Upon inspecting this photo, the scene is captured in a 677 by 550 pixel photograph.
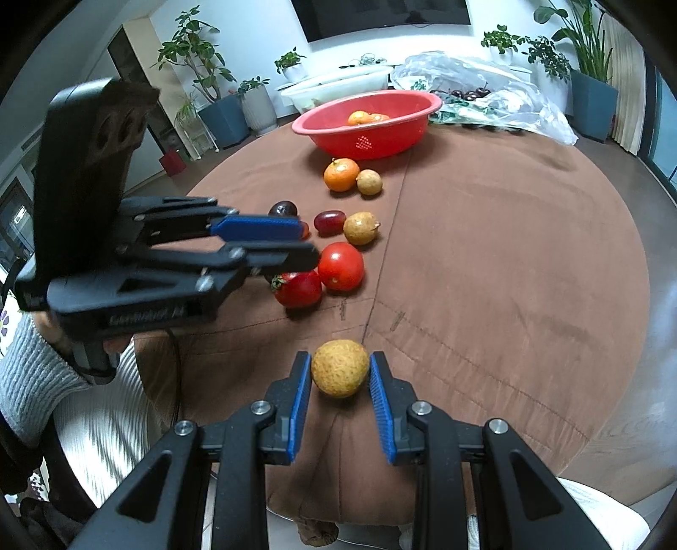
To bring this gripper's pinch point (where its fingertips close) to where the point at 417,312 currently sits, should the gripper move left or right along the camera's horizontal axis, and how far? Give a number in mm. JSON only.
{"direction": "right", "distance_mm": 47}

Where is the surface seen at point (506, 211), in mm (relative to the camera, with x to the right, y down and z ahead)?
(145, -72, 185)

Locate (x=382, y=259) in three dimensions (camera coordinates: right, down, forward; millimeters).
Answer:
(31, -25, 188)

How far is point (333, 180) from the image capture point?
0.782ft

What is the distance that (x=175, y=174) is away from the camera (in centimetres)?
253.1

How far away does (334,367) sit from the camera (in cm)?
10.9

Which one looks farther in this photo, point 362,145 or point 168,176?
point 168,176

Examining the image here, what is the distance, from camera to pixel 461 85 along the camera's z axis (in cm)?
32.1

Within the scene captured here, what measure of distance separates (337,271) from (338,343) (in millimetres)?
57

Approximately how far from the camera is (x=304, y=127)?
0.291 m

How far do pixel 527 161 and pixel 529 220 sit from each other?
12.7cm

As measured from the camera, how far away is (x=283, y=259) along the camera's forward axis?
0.132m

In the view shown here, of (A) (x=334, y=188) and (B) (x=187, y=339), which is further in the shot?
(A) (x=334, y=188)

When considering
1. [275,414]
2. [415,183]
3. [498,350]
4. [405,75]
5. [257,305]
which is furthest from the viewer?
[405,75]

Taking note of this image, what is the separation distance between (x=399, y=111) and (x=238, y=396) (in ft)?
1.351

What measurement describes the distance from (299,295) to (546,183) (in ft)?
0.903

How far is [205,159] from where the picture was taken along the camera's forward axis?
240.5 cm

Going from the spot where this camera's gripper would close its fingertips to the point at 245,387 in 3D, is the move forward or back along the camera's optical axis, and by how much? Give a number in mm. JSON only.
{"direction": "forward", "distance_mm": 26}

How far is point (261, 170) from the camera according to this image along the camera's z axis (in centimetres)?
36.1

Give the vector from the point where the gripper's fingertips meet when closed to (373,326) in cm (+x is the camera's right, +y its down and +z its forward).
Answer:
(2.0, -1.6, 2.9)

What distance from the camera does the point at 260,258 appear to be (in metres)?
0.126

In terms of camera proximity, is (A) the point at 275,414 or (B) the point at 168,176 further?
(B) the point at 168,176

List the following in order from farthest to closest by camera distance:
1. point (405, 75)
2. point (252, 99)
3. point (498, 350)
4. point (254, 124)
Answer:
point (254, 124), point (252, 99), point (405, 75), point (498, 350)

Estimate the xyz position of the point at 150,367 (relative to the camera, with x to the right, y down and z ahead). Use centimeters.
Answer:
(-17.6, 6.8, 18.8)

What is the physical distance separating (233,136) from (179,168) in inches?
37.59

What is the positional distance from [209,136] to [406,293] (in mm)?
3055

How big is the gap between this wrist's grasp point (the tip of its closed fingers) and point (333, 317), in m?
0.046
